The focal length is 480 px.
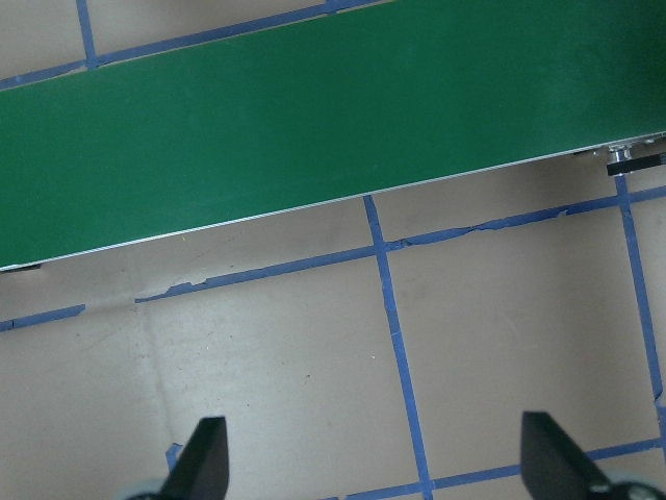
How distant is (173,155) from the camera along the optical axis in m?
0.407

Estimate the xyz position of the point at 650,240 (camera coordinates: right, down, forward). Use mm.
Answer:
(306, -9, 469)

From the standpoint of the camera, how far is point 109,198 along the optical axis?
410mm

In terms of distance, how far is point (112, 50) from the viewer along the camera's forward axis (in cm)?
48.1

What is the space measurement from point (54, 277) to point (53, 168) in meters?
0.134

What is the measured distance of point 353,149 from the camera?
0.399m

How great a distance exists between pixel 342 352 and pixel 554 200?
0.256 m

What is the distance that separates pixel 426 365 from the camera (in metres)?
0.481

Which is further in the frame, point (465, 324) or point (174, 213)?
point (465, 324)

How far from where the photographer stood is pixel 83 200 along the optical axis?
41.1 centimetres

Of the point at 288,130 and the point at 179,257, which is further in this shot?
the point at 179,257

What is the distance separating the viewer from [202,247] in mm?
484

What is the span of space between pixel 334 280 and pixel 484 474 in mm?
246

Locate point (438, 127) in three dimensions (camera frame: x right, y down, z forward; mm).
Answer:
(83, -100, 396)

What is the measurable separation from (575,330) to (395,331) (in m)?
0.177

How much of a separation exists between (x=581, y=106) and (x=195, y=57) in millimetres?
321

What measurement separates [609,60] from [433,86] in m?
0.144

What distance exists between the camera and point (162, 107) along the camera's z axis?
1.333 feet

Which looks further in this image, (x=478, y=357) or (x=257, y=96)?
(x=478, y=357)

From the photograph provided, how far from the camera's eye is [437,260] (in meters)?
0.476

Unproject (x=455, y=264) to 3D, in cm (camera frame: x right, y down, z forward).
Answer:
(11.7, 1.5, 47.6)
